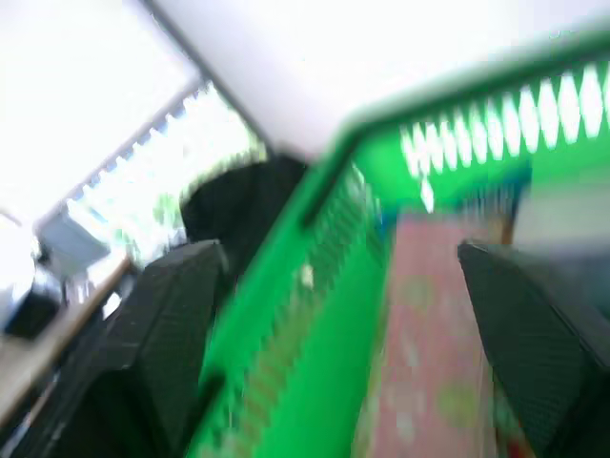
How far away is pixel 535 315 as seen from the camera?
0.070 metres

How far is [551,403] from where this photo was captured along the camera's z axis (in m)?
0.066

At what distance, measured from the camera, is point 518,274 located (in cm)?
7.6

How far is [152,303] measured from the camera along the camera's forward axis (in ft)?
0.220

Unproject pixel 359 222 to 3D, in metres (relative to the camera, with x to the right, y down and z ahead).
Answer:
(0.050, -0.007, 0.344)

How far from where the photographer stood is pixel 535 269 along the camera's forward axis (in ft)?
0.247

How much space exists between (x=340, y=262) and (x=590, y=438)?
26.0 cm

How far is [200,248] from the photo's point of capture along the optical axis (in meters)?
0.091

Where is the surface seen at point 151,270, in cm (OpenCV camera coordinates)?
(-3.1, 0.8, 7.5)

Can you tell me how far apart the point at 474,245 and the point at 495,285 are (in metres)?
0.015

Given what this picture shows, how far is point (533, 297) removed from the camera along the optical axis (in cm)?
7.1

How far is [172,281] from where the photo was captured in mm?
73

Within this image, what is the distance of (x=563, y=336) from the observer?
0.063 m

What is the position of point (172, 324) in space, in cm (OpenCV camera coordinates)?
(-2.5, 1.8, 7.0)

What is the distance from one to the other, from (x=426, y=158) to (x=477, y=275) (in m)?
0.259
